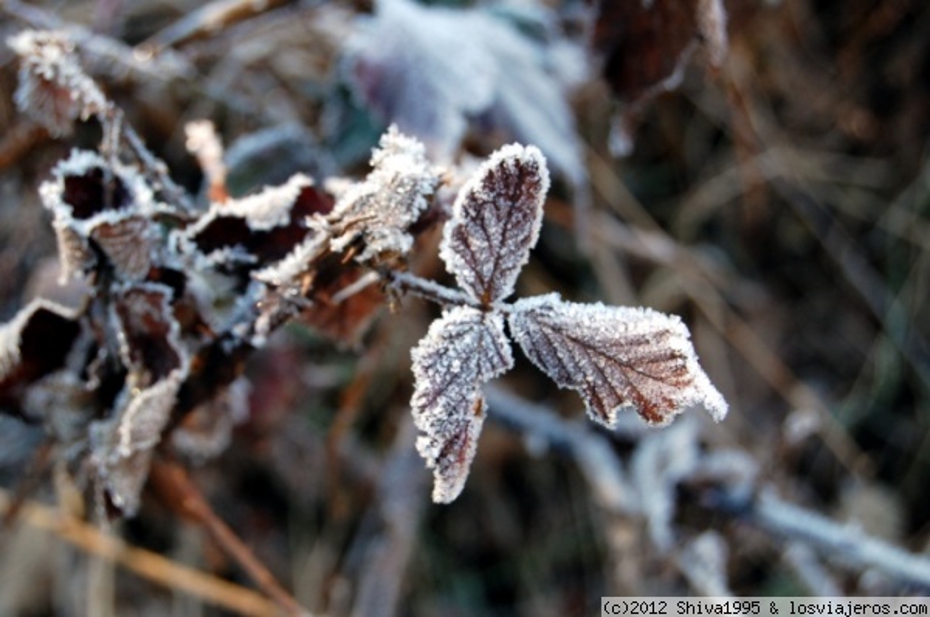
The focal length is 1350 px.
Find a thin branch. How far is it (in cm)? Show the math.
Location: (428, 289)
Edge pixels: (383, 275), (481, 307)
Apparent size = √((481 - 383)² + (307 - 275)²) = 103 px
Real size ≈ 1.8 cm
Depth = focal length · real size / apparent size = 1350 · 1.8 / 103 = 23.6 cm
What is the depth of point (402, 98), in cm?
32.9
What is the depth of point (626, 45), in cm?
31.1
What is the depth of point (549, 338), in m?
0.228
